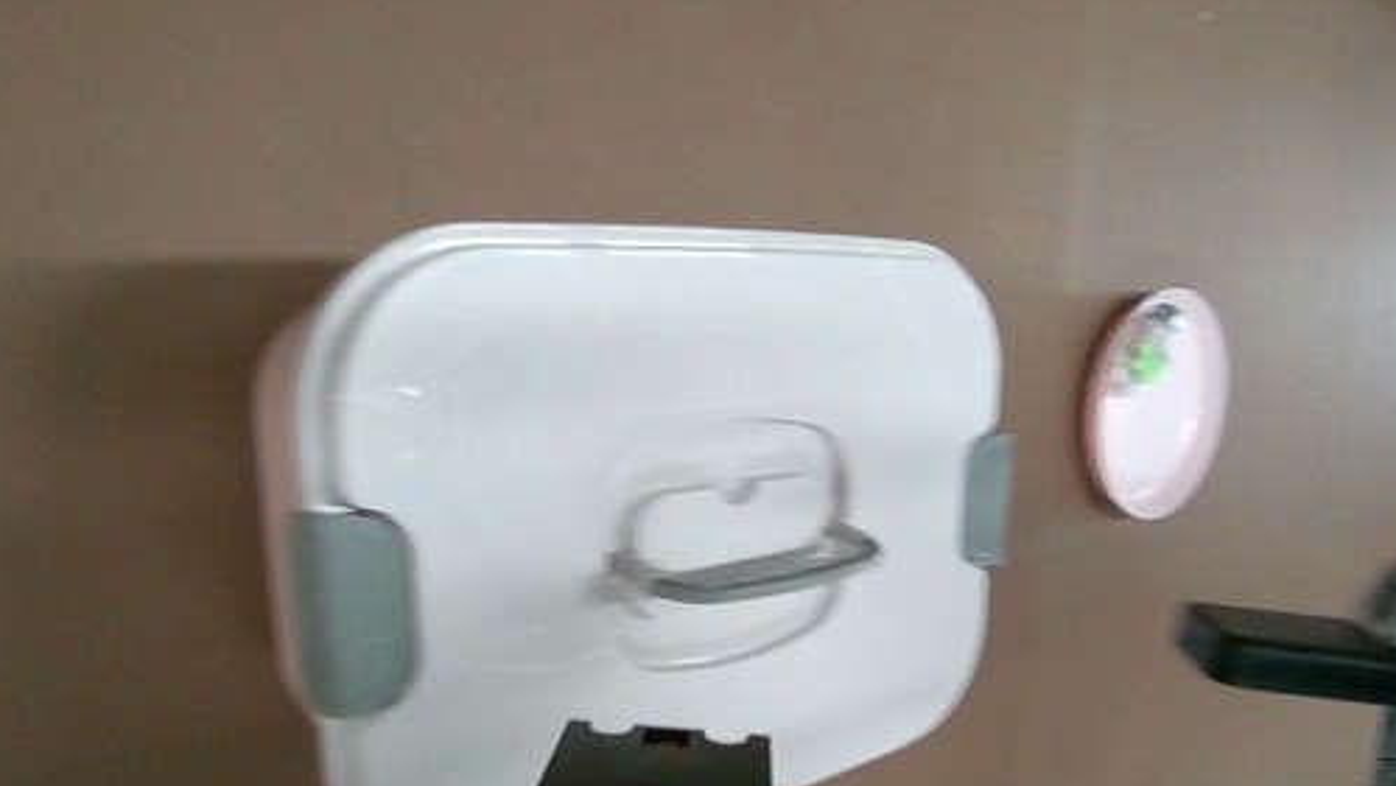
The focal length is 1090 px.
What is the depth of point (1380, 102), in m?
1.049
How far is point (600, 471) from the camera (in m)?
0.388
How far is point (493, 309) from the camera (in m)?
0.349
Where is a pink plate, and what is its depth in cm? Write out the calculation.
Position in the image: (1156, 395)
Opposite edges: (1133, 516), (1178, 289)
Size in the image = √((1178 − 1133)² + (516 − 289)²) = 231 px
Physical size ≈ 18.3 cm
Distance = focal length × physical size / size in the image = 1090 × 18.3 / 231 = 86.4 cm
